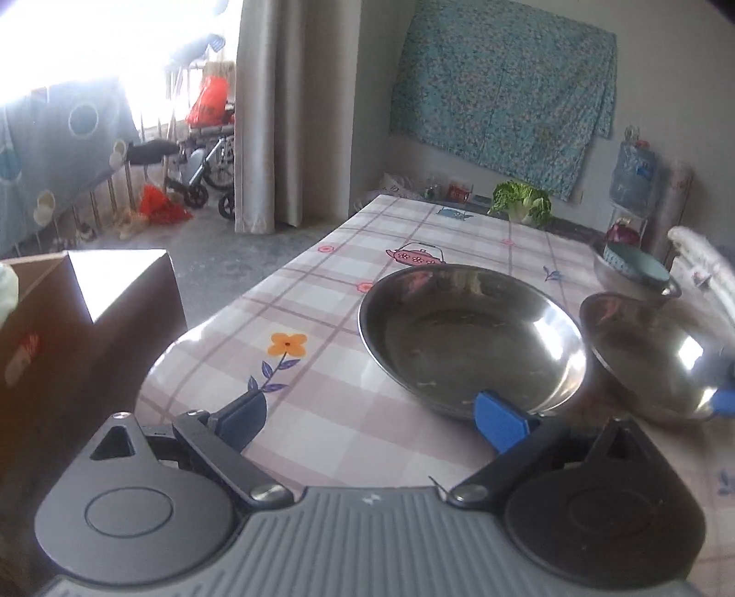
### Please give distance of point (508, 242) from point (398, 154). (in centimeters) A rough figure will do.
184

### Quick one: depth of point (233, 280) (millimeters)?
1280

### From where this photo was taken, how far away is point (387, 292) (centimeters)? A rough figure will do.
30

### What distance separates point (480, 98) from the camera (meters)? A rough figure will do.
1.72

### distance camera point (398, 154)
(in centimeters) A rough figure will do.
211

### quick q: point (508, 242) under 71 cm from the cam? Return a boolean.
True

